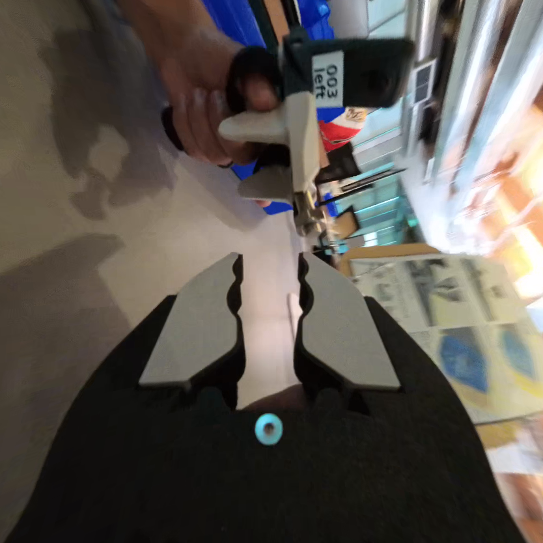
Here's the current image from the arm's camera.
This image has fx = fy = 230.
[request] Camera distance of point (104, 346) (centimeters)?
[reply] about 13.2 centimeters
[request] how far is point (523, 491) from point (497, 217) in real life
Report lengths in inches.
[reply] about 190.1 inches
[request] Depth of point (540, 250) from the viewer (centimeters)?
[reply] about 312.4 centimeters
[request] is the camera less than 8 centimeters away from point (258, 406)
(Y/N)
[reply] N
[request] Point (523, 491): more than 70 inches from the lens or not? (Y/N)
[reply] Y
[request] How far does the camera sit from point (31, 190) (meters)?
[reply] about 0.121 meters
